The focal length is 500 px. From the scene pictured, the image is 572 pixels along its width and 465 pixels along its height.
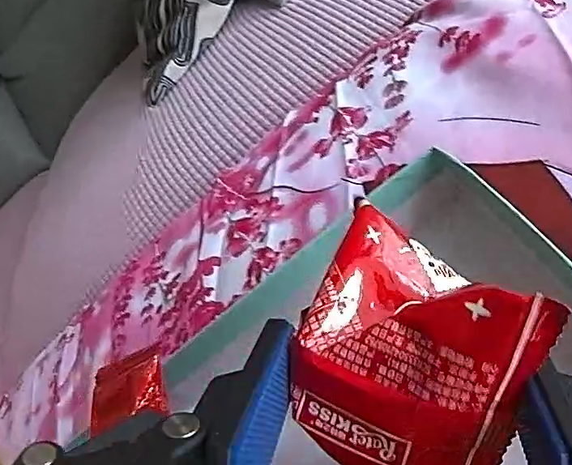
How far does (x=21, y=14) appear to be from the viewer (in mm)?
841

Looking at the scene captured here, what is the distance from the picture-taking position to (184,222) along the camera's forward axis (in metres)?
0.359

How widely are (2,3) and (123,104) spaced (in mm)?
583

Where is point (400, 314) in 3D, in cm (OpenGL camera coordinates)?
(2.3, -1.7, -10.1)

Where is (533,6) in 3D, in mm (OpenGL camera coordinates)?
(136, 129, -235)

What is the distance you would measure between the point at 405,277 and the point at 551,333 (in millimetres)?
36

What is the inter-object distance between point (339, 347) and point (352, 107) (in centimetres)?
21.8

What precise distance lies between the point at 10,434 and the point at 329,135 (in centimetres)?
37.5

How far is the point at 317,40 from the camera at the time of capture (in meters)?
0.371

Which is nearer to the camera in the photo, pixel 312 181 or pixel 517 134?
pixel 517 134

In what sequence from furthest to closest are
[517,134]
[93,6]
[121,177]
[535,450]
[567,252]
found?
1. [93,6]
2. [121,177]
3. [517,134]
4. [567,252]
5. [535,450]

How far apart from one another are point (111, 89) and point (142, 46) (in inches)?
9.22

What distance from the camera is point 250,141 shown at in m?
0.360

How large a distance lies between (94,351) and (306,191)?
198mm

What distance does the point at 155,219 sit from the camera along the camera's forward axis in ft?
1.291

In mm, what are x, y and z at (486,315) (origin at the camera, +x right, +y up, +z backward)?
(37, -16, -88)

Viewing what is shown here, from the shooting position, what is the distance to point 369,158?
0.262 metres

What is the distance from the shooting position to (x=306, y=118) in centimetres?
31.9

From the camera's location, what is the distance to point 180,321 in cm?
28.9

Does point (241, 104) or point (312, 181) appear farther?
point (241, 104)

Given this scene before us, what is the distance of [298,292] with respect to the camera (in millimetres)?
215

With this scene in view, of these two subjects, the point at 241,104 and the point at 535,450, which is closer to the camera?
the point at 535,450

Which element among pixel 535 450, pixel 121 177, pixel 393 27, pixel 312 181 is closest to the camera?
pixel 535 450
